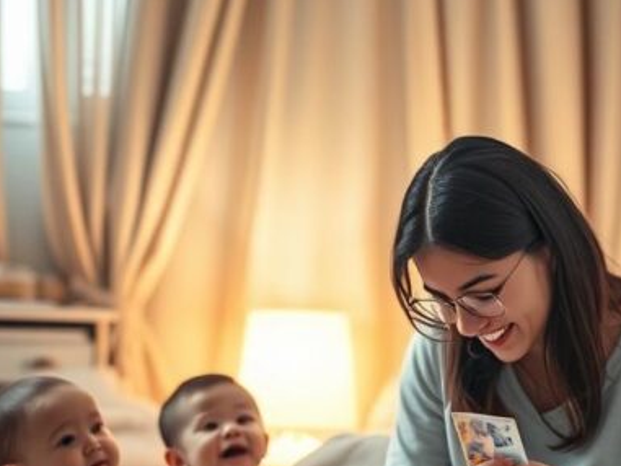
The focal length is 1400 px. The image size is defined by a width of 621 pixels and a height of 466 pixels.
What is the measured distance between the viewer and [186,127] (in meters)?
4.17

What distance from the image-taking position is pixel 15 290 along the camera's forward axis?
3936 millimetres

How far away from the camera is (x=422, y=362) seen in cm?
194

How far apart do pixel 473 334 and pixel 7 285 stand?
2425 millimetres

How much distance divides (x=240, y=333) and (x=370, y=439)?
169 cm

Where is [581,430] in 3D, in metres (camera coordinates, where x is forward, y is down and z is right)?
(1.81, 0.26, 0.35)

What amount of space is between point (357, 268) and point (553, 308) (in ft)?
7.76

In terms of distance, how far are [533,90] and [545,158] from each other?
0.22 metres

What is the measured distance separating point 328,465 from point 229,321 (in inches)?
69.2

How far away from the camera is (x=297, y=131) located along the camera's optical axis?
4238mm

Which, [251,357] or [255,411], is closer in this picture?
[255,411]

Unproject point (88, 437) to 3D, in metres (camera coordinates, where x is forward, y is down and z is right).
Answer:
(2.09, 0.30, -0.32)

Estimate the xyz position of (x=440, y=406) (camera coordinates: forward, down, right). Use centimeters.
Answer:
(192, 24, 18)

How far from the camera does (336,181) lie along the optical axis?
4237 mm

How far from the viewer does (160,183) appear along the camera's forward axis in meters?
4.11

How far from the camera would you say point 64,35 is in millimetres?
4154

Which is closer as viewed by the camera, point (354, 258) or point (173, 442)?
point (173, 442)

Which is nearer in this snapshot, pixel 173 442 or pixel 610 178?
pixel 173 442

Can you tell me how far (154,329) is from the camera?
4.19m

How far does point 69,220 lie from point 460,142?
98.9 inches

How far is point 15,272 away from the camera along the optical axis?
13.0ft
